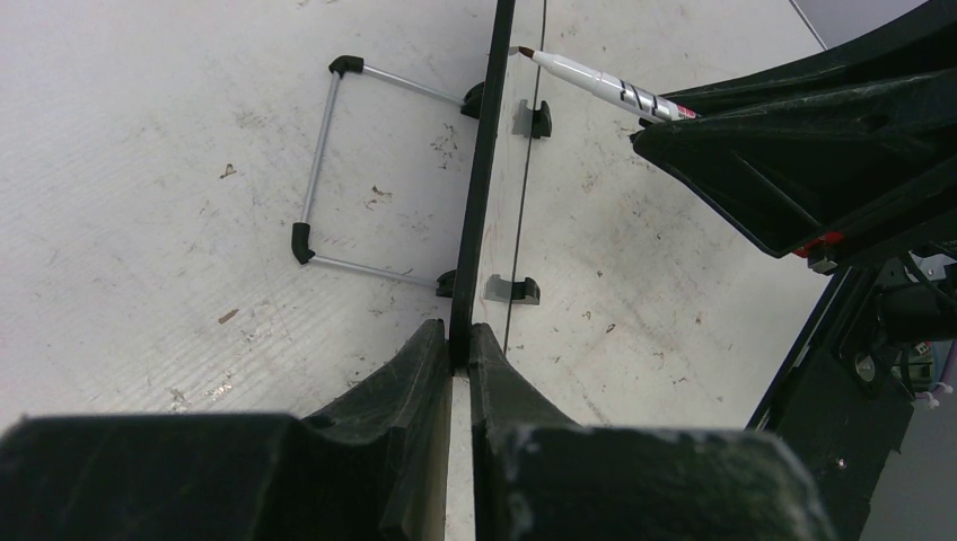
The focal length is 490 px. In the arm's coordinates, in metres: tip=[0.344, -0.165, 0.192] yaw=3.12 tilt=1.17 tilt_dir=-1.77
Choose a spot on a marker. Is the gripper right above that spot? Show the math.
Marker: pixel (616, 90)
Spot straight below the gripper: (360, 367)
Error right in the picture ≈ 0.067 m
Error up in the picture ≈ 0.104 m
Picture right, in the arm's axes = (cos(yaw), sin(yaw)) = (cos(3.12), sin(3.12)) = (-1.000, 0.022)
Picture up, in the arm's axes = (-sin(yaw), cos(yaw)) = (-0.022, -1.000)
Move = error right × picture right + error up × picture up = 0.067 × (-1.000, 0.022) + 0.104 × (-0.022, -1.000) = (-0.069, -0.103) m
New position = tip + move = (0.344, -0.165) + (-0.069, -0.103) = (0.275, -0.268) m
Length of the move = √((-0.069)² + (-0.103)²) = 0.124 m
Lined up (within 0.02 m)? 0.124 ≥ 0.02, so no
